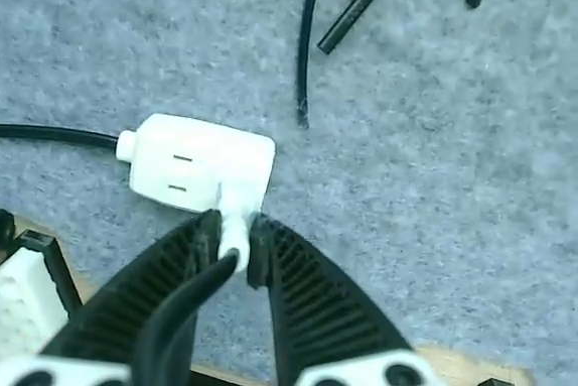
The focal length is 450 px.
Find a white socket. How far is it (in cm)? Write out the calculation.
Pixel: (197, 162)
Opposite edges: (116, 147), (267, 182)
Size in the image = √((267 − 116)² + (182 − 147)²) = 155 px
Actual size ≈ 5.8 cm
Distance from the camera = focal length × actual size / size in the image = 450 × 5.8 / 155 = 16.8 cm
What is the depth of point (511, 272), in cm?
18.8
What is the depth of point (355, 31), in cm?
15.9
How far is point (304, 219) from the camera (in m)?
0.18
